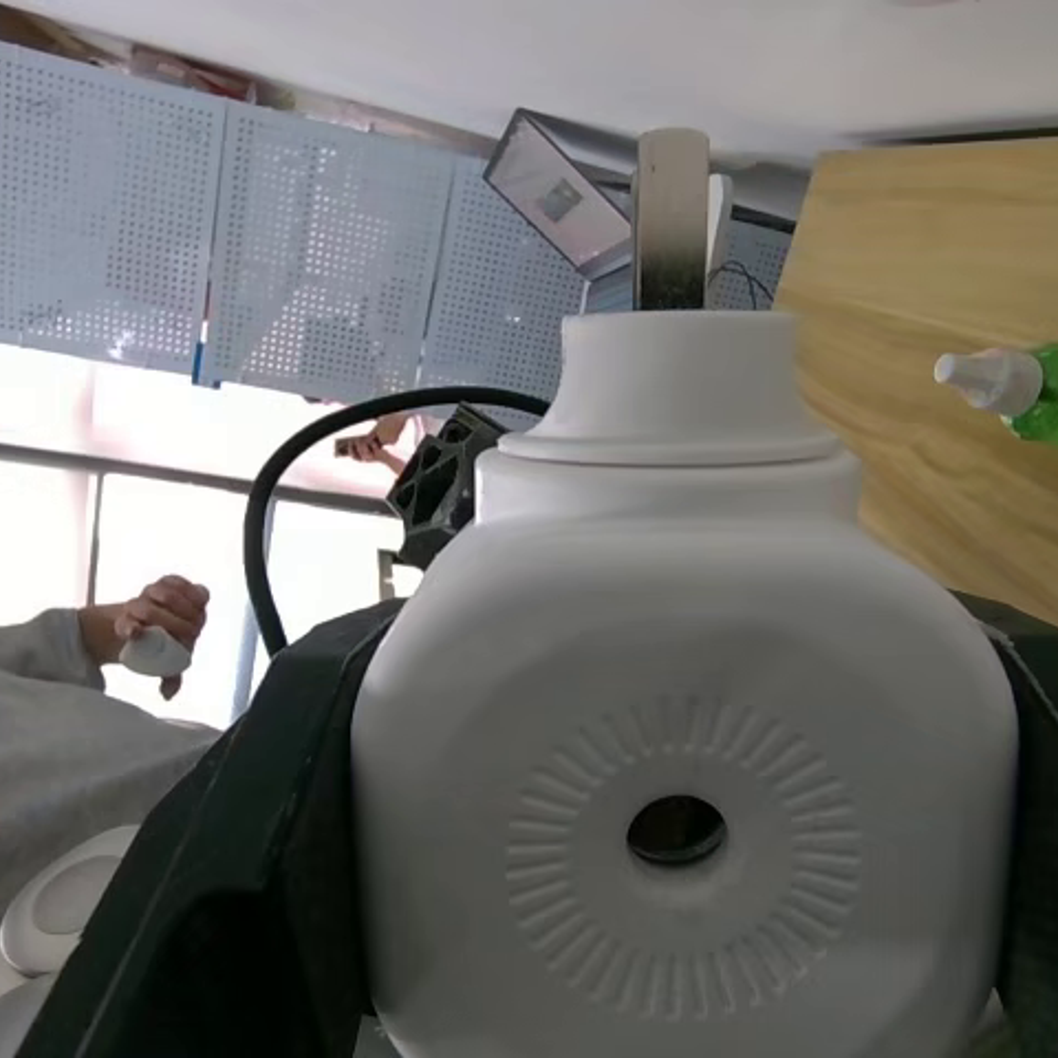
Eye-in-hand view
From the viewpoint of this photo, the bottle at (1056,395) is 0.367 m away.
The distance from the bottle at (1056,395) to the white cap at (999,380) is 0.028 m.
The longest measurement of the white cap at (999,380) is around 0.041 m.
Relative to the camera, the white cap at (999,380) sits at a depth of 0.363 m.
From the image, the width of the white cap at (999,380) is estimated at 0.025 m.
